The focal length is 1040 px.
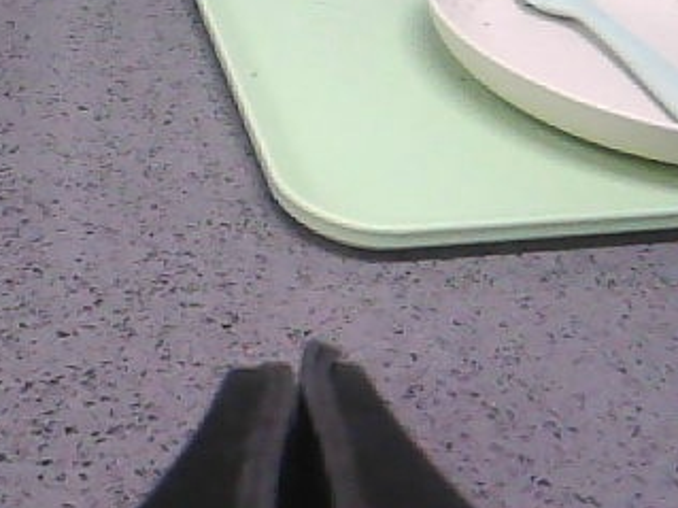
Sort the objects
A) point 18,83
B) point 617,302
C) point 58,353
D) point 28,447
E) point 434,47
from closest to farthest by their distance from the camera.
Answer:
point 28,447
point 58,353
point 617,302
point 18,83
point 434,47

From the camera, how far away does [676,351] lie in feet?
1.023

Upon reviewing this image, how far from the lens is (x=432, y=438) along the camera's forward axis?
272 millimetres

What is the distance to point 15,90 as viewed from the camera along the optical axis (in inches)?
14.73

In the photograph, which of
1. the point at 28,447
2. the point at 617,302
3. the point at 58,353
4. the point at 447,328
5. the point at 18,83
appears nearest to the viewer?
the point at 28,447

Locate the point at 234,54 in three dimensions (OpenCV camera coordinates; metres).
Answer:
(-0.042, -0.080, 0.413)

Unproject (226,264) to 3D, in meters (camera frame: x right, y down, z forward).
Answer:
(-0.034, 0.003, 0.314)

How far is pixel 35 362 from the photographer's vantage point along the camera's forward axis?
27.1 cm

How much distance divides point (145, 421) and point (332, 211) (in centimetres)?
10.6

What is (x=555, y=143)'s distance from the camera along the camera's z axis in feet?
1.284

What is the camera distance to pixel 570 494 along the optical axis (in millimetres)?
264

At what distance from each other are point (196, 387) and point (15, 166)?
0.113 metres

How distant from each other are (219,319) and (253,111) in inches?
3.66

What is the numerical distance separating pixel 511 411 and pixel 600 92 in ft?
0.592

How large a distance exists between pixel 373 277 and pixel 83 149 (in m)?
0.111

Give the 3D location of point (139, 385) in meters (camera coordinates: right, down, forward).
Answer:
(-0.052, 0.034, 0.271)

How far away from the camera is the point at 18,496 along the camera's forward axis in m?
0.239

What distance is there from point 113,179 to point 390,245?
9.5 centimetres

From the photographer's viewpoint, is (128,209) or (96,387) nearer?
(96,387)

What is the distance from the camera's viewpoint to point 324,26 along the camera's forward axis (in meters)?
0.444

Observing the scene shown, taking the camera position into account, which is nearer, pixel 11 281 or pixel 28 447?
pixel 28 447

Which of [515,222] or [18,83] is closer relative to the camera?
[515,222]

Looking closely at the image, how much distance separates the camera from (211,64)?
0.410 metres
